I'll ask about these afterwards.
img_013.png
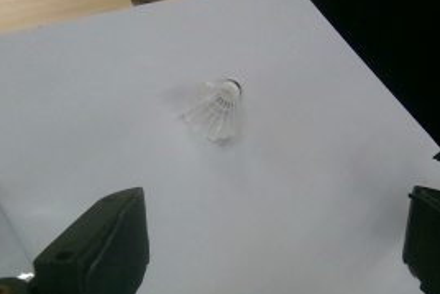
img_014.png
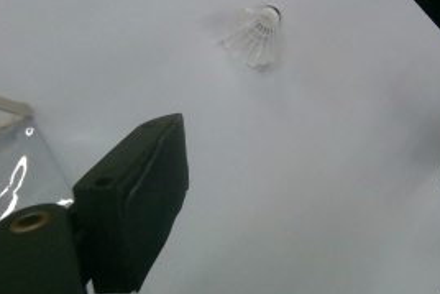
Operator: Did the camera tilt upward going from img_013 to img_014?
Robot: no
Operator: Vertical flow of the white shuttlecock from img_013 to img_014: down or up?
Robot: up
